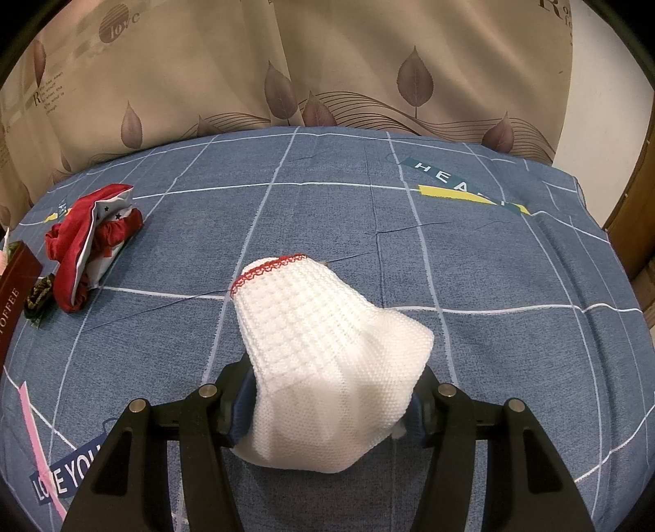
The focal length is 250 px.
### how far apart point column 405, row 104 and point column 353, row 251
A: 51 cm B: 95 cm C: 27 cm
C

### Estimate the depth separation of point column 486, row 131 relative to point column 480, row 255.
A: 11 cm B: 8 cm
A

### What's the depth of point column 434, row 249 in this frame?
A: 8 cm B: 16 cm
B

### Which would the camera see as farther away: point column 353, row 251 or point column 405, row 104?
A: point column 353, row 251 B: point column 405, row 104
B

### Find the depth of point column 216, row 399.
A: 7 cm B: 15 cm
A

